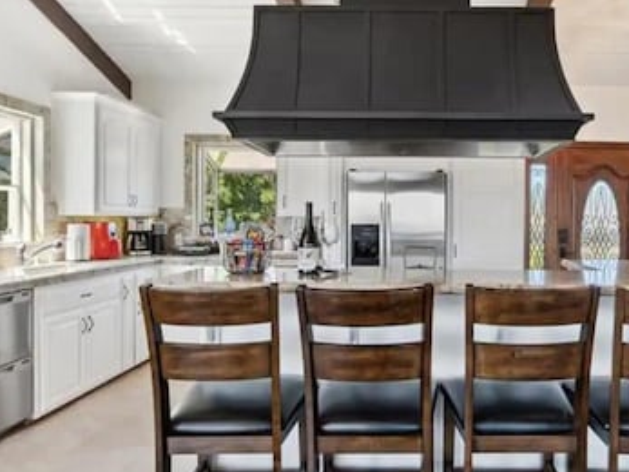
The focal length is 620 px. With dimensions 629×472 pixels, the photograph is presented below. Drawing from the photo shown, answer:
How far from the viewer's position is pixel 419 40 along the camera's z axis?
2.73 metres

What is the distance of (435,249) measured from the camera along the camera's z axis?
5663 millimetres

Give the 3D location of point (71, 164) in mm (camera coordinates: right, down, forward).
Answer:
(-1930, -585, 5337)

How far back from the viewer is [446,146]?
3.03 meters

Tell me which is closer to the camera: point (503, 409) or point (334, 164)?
point (503, 409)

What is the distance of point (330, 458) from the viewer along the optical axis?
8.42 feet

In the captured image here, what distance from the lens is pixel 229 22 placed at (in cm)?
525

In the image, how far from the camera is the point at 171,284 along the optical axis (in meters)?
2.44

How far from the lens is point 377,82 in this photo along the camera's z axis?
2.72 metres

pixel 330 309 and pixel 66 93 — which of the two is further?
pixel 66 93

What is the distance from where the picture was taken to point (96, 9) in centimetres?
511

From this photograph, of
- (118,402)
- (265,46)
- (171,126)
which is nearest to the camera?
(265,46)

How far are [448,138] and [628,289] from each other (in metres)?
1.13

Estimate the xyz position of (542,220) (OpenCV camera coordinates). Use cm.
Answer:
(226, -15, 590)

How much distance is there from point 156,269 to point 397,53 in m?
3.51

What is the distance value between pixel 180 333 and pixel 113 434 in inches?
39.5

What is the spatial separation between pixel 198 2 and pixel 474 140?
309 centimetres

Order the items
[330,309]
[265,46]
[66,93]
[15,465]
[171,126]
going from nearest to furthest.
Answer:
[330,309] < [265,46] < [15,465] < [66,93] < [171,126]

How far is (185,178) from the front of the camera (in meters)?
6.34

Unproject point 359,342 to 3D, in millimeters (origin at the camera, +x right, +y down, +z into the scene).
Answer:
(196, 439, 2587)

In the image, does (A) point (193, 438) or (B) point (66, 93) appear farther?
(B) point (66, 93)

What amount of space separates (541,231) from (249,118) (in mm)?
4071

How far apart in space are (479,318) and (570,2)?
3788mm
